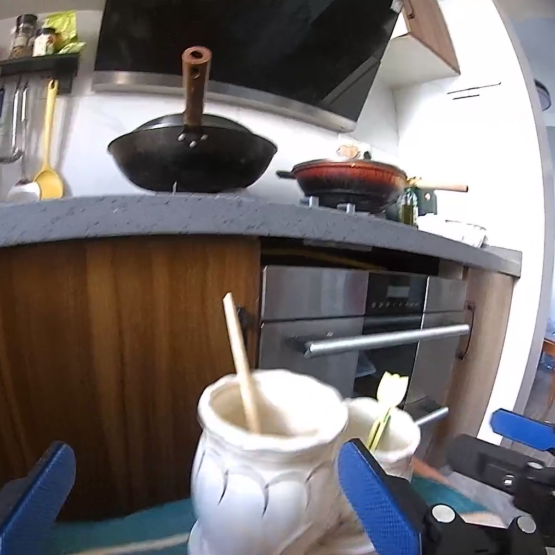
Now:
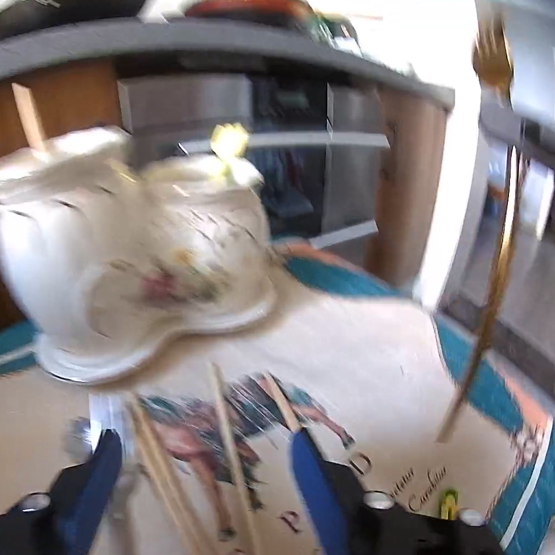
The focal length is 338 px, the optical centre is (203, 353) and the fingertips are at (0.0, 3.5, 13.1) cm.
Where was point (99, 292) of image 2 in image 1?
[296, 543]
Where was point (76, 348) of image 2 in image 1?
out of view
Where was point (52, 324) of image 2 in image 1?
out of view
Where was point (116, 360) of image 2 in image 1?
out of view
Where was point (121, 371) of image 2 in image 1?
out of view
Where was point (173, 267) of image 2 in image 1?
[348, 515]
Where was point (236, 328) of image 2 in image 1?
[367, 553]
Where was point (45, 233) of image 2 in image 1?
[272, 501]
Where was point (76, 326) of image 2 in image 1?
out of view
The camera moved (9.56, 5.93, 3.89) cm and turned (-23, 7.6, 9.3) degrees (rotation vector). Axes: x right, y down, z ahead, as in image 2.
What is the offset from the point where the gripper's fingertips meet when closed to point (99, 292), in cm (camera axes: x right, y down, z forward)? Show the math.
In image 1: (296, 543)
Lens distortion: too large to triangulate
Depth: about 16.8 cm
Right of the camera: about -5.4 cm
Down from the camera: about -3.2 cm
From the fingertips = (right, down, depth) - fingertips = (-5.4, -3.2, 16.8) - (0.0, 3.5, 13.1) = (-5.4, -6.7, 3.7) cm
If I closed now, would that point be between the fingertips? no
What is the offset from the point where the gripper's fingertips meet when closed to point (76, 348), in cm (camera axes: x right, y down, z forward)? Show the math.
In image 1: out of view, so can't triangulate
Depth: about 19.9 cm
Right of the camera: about -7.9 cm
Down from the camera: about -0.3 cm
From the fingertips = (right, down, depth) - fingertips = (-7.9, -0.3, 19.9) - (0.0, 3.5, 13.1) = (-7.9, -3.8, 6.8) cm
If I closed now, would that point be between the fingertips? no
